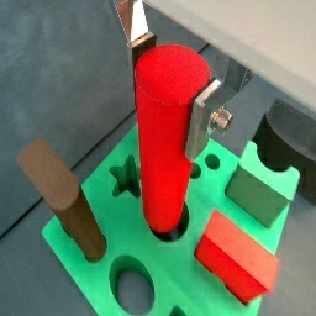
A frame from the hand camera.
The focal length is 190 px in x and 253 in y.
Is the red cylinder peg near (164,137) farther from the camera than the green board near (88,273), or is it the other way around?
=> green board
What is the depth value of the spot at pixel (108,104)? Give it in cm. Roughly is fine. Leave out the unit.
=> 36
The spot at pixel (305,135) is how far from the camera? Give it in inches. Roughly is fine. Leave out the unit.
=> 14
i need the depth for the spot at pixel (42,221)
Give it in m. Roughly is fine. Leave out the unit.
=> 0.29
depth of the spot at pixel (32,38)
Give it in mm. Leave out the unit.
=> 295
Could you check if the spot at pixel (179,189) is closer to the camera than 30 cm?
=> Yes
